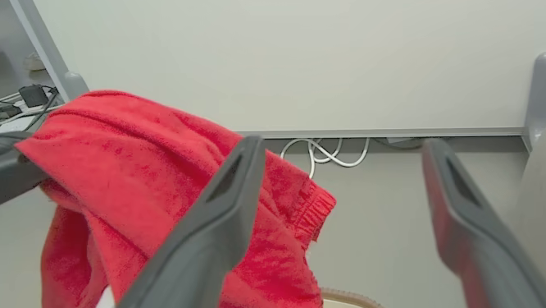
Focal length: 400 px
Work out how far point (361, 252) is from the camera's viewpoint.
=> 69.5 centimeters
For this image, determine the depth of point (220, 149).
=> 18.2 centimeters
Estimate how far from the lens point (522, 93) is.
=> 67.8 centimeters
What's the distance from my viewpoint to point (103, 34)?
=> 84.9 centimeters
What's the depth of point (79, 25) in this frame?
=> 85.2 centimeters
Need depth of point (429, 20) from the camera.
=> 64.2 centimeters
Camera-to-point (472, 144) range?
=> 84.0 centimeters
